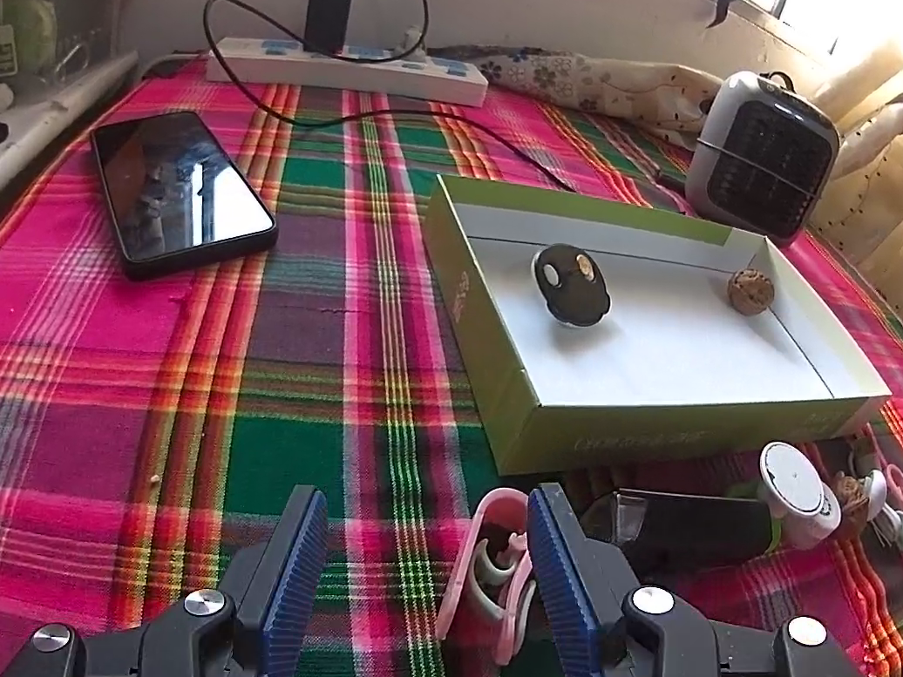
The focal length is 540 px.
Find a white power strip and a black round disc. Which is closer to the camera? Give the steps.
White power strip: pixel (258, 62), depth ~ 39.3 cm
Black round disc: pixel (567, 274), depth ~ 23.0 cm
Comparison: 23.0 < 39.3
Closer to the camera: black round disc
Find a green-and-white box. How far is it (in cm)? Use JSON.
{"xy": [675, 372], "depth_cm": 23.5}
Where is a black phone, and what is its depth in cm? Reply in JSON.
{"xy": [180, 203], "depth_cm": 23.3}
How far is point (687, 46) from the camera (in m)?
0.532
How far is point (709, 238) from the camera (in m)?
0.301
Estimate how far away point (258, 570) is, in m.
0.086
